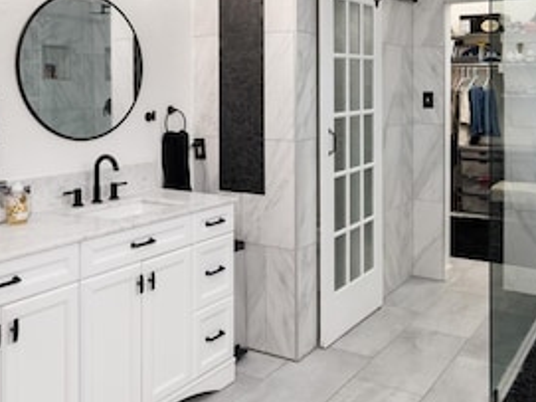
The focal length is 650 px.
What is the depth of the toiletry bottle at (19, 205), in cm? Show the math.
Edges: (18, 182), (17, 224)
Real span ≈ 17.3 cm
Span in pixels = √((18 - 17)² + (224 - 182)²) = 42 px
Depth = focal length · real span / span in pixels = 650 · 17.3 / 42 = 267.7 cm
